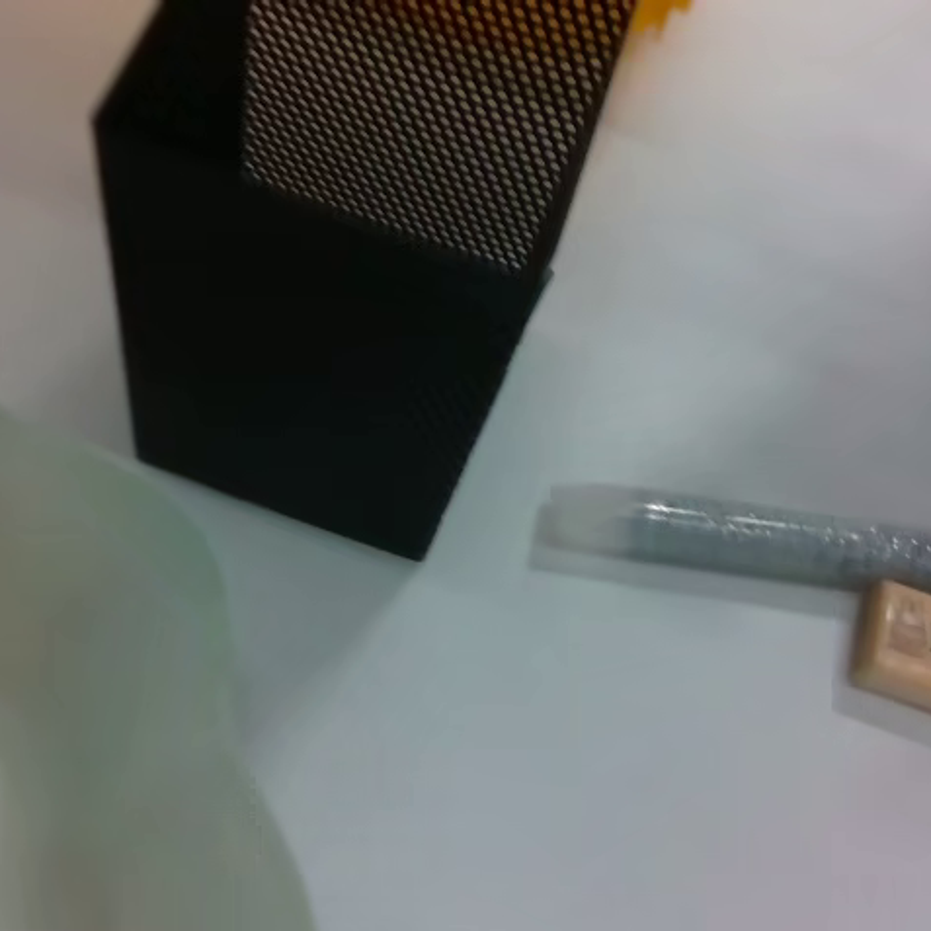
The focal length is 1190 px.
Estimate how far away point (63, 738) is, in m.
0.229
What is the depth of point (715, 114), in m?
0.336
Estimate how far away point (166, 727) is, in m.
0.203
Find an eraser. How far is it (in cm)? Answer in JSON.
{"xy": [918, 641], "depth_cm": 25.7}
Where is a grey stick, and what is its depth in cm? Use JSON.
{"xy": [752, 533], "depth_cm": 26.6}
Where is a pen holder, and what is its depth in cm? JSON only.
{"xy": [332, 332], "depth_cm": 20.1}
